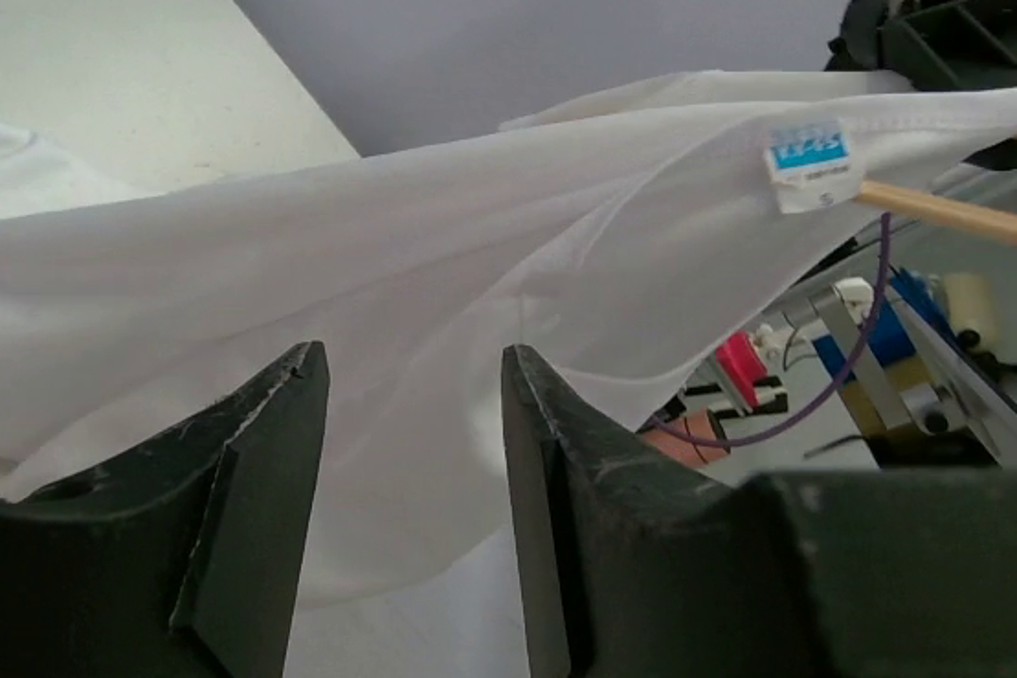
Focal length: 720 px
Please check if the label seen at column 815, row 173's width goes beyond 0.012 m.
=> Yes
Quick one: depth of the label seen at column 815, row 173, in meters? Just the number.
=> 0.227
